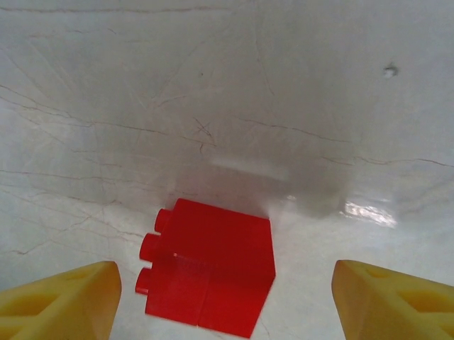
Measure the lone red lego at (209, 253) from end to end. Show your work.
Physical span: about 4.3 cm
Endpoints: (192, 325), (220, 208)
Apparent span = sqrt((220 - 192)^2 + (325 - 208)^2) = 120 px
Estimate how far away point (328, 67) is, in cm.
8.9
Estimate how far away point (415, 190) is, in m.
0.103
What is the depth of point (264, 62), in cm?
9.0
